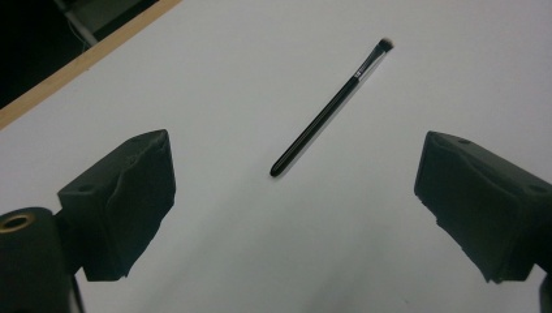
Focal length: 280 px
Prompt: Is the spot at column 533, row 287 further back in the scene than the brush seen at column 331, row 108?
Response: no

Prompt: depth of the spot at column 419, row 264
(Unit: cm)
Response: about 14.3 cm

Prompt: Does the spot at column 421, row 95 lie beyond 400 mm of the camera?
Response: no

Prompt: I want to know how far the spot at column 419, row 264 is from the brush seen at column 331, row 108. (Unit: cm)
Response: about 11.9 cm

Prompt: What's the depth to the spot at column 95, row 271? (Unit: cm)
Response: about 6.8 cm

